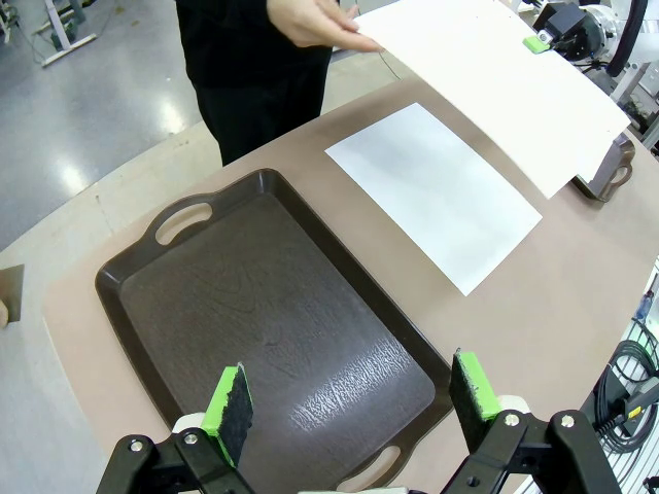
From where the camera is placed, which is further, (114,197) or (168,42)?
(168,42)

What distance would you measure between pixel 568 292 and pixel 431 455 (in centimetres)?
31.2

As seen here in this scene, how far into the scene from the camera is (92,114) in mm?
1710

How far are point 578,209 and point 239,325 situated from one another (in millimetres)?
571

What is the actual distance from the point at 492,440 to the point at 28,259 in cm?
194.3

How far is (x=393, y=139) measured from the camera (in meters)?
0.561

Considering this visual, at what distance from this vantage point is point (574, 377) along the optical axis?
1.392 feet

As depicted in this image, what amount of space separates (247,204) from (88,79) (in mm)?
2231

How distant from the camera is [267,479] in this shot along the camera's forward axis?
359 mm

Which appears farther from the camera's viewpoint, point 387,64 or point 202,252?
point 387,64

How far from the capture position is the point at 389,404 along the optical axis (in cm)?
40.0

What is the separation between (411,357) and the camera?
42.1 cm

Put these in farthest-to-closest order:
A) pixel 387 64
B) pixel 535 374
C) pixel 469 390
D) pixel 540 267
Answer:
pixel 387 64 → pixel 540 267 → pixel 535 374 → pixel 469 390

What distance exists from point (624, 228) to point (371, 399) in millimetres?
557

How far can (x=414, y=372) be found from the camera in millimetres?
415

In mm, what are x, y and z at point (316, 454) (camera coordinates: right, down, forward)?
(-14, 226, 374)

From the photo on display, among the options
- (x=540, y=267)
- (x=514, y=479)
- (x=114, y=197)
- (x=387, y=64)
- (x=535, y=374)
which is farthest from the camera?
(x=387, y=64)

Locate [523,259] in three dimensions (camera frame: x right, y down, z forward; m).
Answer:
(0.284, 0.010, 0.492)

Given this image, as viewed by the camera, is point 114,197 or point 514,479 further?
point 114,197

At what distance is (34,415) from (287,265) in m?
1.489

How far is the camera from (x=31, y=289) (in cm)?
129.6

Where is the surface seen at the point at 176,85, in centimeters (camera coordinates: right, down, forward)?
(-84.7, -92.7, 179.8)

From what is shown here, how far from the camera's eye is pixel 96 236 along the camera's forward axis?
4.645ft
